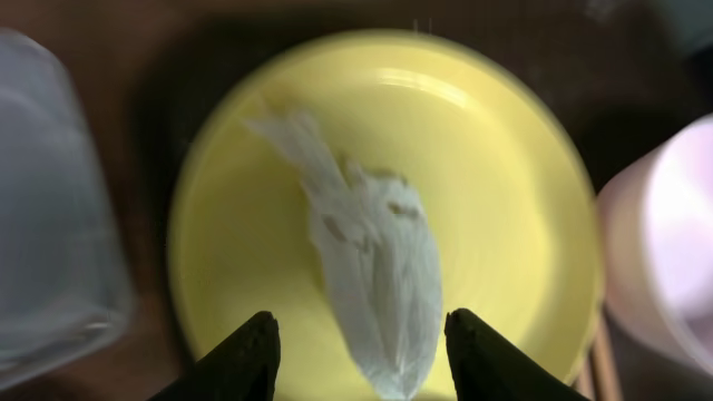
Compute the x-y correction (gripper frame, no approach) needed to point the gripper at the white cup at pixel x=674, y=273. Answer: You'd move 16.5 centimetres to the right and 4.4 centimetres down.
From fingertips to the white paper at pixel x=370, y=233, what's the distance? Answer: approx 5.5 centimetres
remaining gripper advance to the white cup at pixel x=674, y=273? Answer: Looks like 8.1 centimetres.
